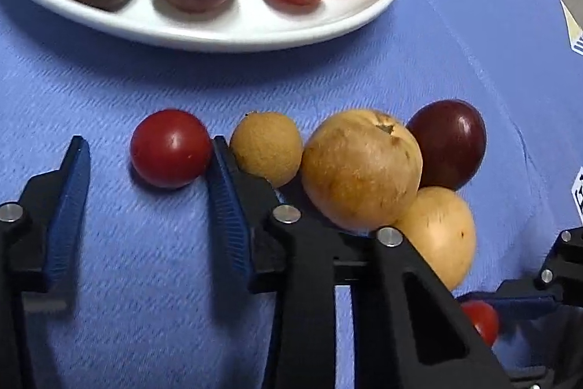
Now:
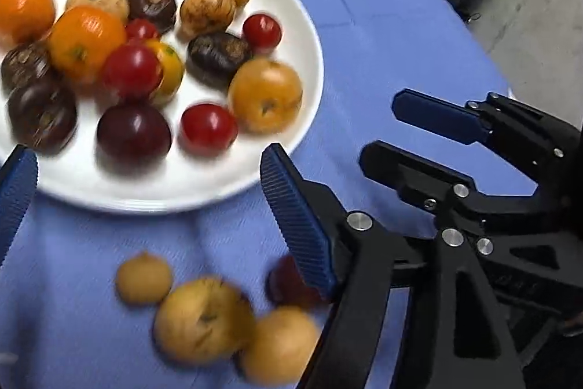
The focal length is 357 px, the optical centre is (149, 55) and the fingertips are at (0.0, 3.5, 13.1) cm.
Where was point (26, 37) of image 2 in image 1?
out of view
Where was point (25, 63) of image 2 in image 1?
out of view
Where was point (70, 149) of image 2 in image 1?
[133, 6]
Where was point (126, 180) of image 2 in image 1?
[205, 26]
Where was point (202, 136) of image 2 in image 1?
out of view
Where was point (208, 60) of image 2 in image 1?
out of view
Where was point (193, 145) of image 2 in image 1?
out of view
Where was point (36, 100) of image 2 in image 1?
out of view
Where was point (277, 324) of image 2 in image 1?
[431, 202]
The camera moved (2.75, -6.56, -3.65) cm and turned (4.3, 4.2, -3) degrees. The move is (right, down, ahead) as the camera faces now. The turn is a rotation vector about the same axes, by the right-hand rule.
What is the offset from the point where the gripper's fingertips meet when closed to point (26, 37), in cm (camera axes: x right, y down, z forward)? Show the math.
Match in image 1: out of view, so can't triangulate
Depth ≈ 22.4 cm
Right of the camera ≈ -8.1 cm
Down from the camera ≈ -1.2 cm
From the fingertips = (right, down, depth) - fingertips = (-8.1, -1.2, 22.4) - (0.0, 3.5, 13.1) = (-8.1, -4.7, 9.3) cm
Between the fingers? no
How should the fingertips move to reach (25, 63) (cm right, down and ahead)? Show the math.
Match in image 1: out of view, so can't triangulate
Depth ≈ 20.7 cm
Right of the camera ≈ -7.6 cm
Down from the camera ≈ 0.5 cm
From the fingertips = (right, down, depth) - fingertips = (-7.6, 0.5, 20.7) - (0.0, 3.5, 13.1) = (-7.6, -3.0, 7.6) cm
Between the fingers? no
